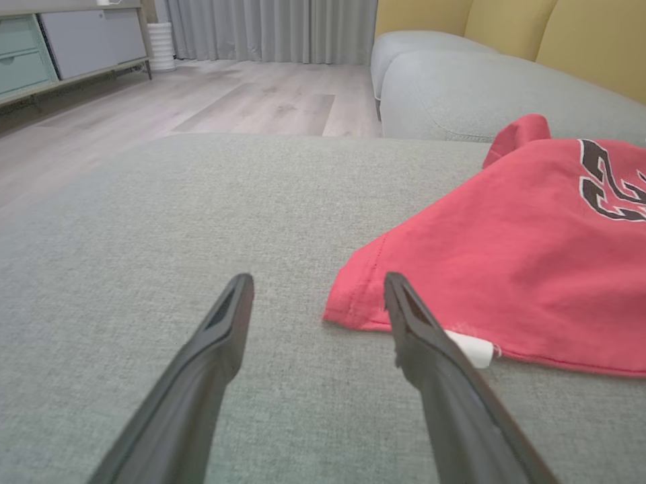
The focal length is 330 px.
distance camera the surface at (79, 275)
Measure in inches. 7.8
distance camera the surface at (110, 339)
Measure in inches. 6.4
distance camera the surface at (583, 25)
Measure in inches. 42.8
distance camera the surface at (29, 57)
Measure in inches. 60.2
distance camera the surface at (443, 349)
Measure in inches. 3.0
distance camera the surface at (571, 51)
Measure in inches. 44.6
